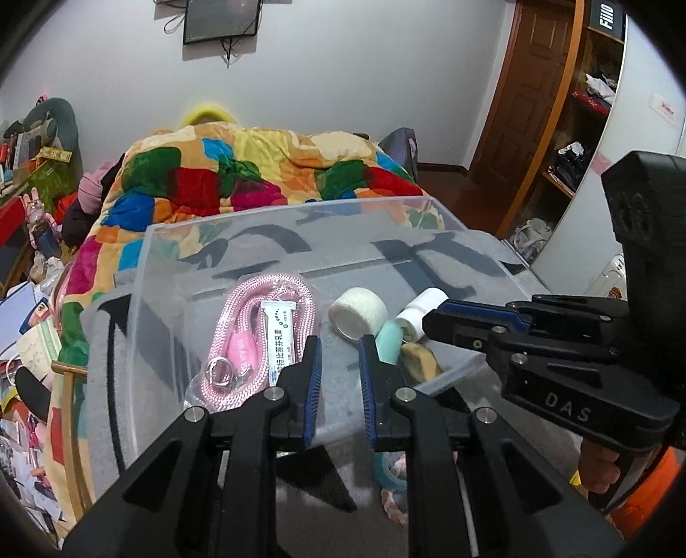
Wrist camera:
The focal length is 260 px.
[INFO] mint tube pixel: (389,339)
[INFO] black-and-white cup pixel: Not in frame
